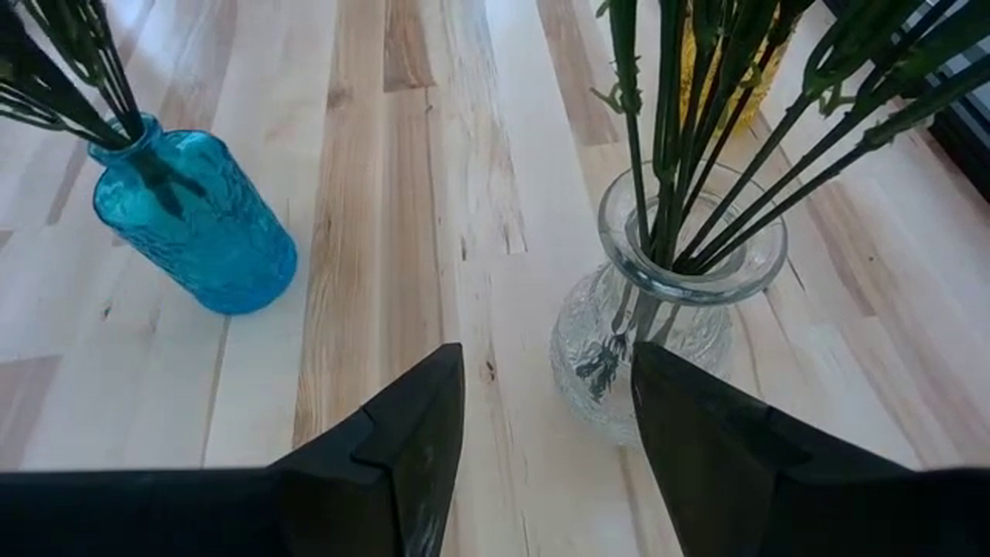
Could you tell me the width of the vase near x=177, y=200, in centimetres?
Answer:
6.1 cm
Give an estimate of the overall length of the vase near x=177, y=200. I need it in centimetres.
Answer:
10.5 cm
Checking: how far is the vase near x=177, y=200 from my camera right now, in centimetres?
Answer:
22.6 cm
